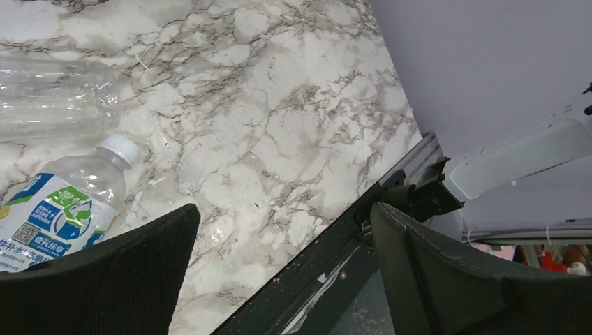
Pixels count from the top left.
(1) Setting something down next to the barcode at (27, 232) but not between the barcode at (27, 232) and the white cap at (116, 143), which side of the barcode at (27, 232) should it go, right or left?
Solution: left
(2) If the photo is flipped horizontally, on which side of the white cap at (116, 143) would the barcode at (27, 232) appear: left or right?
Solution: right
(3) Which side of the photo is the bottle at (58, 93) on, left or right?
Solution: left
(4) If you spun the picture half a turn, which of the barcode at (27, 232) or the bottle at (58, 93) would sit higher in the frame?
Solution: the barcode
